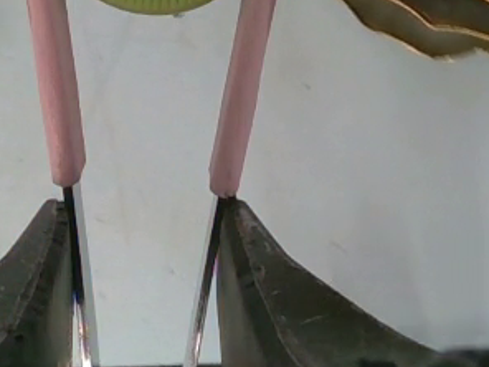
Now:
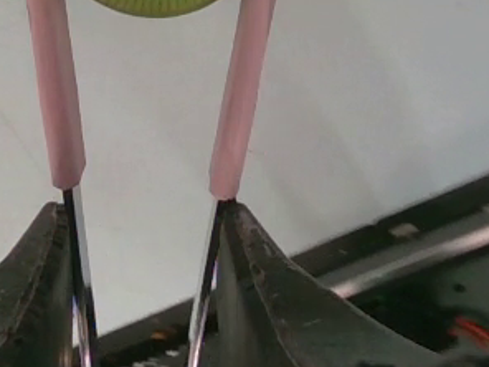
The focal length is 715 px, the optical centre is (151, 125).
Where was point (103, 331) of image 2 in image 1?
[102, 365]
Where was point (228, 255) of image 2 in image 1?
on the gripper
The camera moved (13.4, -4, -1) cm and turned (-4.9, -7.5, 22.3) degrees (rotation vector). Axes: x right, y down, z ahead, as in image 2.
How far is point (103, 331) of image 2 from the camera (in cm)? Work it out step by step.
In image 1: (102, 365)
Lens distortion: small
Corrected for the turn = (102, 365) rotated by (4.9, 7.5, -22.3) degrees = (275, 284)
Disparity in x = 275 - 103 = 172 px
Pixels from centre = 275 - 151 = 124 px
Depth = (focal length * move right - pixels from centre * move ahead) / disparity = (715 * 13.4 - 124 * (-1)) / 172 = (9581 - (-124)) / 172 = 9705 / 172 = 56.4 cm
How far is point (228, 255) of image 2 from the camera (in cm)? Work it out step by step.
In image 1: it moves with the camera, so can't triangulate
Depth: about 10.9 cm
